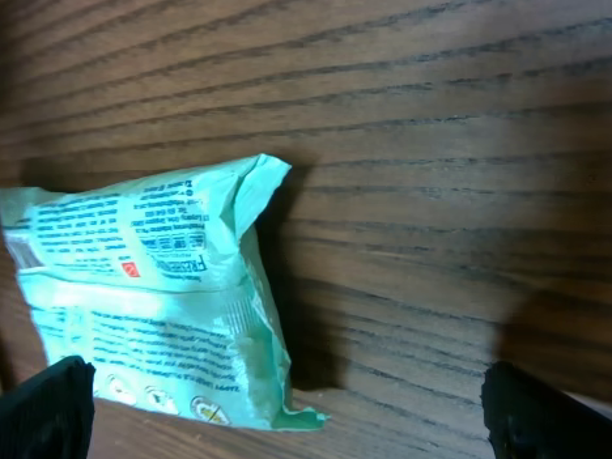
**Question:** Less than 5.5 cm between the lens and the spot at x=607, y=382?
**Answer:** No

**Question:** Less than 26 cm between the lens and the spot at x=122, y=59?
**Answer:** Yes

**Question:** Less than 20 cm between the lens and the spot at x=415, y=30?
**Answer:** Yes

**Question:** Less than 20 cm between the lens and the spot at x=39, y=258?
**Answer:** Yes

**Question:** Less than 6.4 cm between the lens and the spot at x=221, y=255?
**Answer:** No

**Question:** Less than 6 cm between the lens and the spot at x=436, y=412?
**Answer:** No

